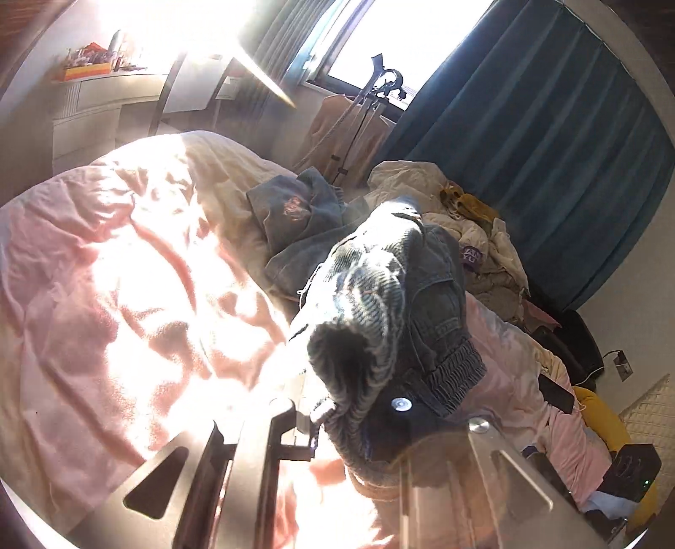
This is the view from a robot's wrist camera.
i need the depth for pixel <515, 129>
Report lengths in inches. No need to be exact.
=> 37 in
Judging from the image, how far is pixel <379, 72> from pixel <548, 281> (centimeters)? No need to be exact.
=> 159 cm
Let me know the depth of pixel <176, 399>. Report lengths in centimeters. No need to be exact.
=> 17 cm
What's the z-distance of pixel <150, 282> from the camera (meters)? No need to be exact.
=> 0.22 m
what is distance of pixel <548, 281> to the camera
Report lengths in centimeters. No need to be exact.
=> 128 cm
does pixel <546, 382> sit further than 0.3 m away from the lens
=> yes
